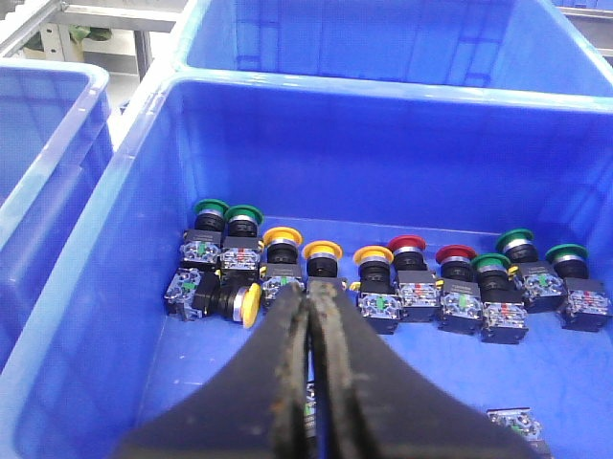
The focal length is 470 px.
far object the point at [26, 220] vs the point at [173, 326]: The point at [173, 326]
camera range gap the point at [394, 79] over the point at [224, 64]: 116mm
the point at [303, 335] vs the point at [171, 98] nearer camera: The point at [303, 335]
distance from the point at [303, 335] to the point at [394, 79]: 691mm
